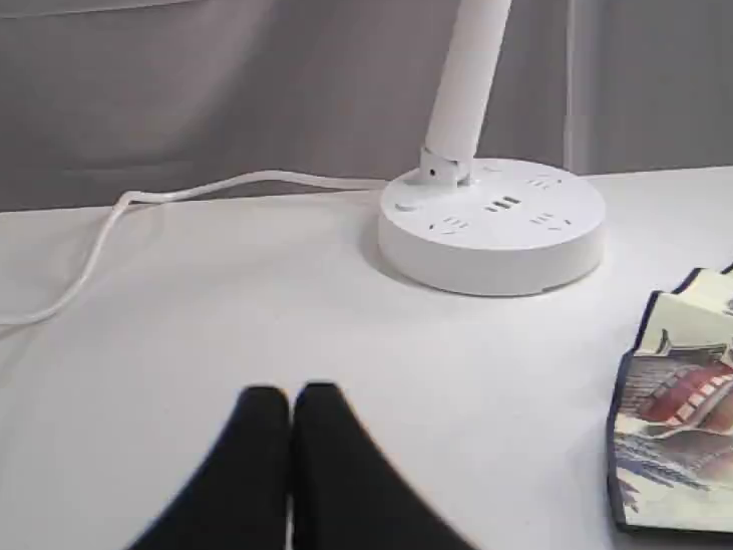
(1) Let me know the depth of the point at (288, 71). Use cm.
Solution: 139.9 cm
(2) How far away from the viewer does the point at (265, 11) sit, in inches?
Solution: 53.6 in
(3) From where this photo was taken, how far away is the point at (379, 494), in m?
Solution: 0.088 m
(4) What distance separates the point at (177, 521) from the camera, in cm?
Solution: 8.2 cm
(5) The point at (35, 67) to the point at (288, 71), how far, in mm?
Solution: 405 mm
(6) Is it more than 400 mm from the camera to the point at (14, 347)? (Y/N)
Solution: Y
